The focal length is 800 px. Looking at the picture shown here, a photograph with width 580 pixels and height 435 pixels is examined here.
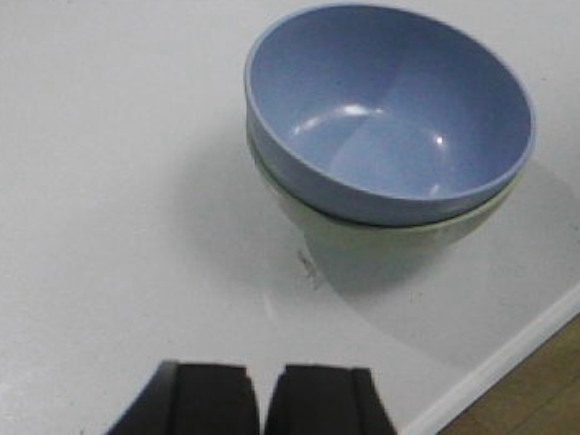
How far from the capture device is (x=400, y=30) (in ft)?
1.384

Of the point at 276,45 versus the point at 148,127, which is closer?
the point at 276,45

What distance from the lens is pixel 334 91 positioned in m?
0.431

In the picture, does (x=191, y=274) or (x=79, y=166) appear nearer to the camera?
(x=191, y=274)

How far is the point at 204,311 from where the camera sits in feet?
1.260

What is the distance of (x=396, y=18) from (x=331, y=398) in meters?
0.343

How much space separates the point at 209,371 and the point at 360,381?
21 millimetres

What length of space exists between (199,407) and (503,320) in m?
0.301

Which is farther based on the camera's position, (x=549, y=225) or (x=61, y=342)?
(x=549, y=225)

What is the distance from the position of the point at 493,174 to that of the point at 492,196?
2.3 cm

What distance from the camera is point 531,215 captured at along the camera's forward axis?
414mm

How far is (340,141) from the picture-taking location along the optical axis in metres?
0.423

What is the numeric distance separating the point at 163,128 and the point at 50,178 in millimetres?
68

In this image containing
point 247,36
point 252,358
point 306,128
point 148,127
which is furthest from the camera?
point 247,36

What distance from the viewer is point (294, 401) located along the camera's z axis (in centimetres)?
10.3

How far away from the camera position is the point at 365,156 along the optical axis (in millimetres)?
419

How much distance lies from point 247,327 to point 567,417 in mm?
927

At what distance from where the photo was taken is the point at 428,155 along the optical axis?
418mm

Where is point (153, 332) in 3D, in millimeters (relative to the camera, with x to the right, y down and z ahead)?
(-64, 54, 377)

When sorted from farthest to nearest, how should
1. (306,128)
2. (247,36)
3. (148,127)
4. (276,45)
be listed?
(247,36), (148,127), (306,128), (276,45)

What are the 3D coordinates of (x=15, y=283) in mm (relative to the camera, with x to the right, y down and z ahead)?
(-136, 33, 395)

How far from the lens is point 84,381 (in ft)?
1.192

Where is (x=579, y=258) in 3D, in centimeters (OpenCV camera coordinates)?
(14.1, 2.0, 39.9)
